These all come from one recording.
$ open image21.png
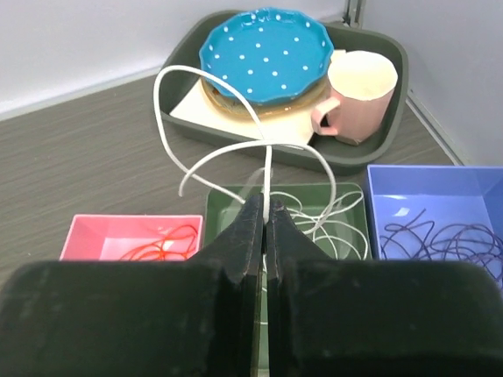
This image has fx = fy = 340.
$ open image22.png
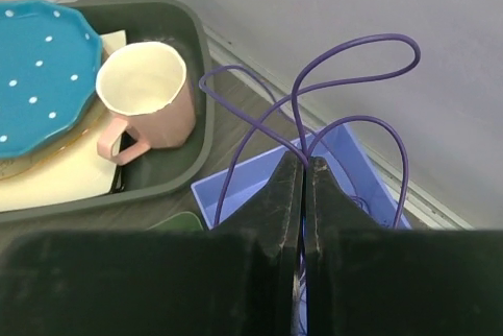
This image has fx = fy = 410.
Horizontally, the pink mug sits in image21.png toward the right.
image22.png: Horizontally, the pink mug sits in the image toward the left.
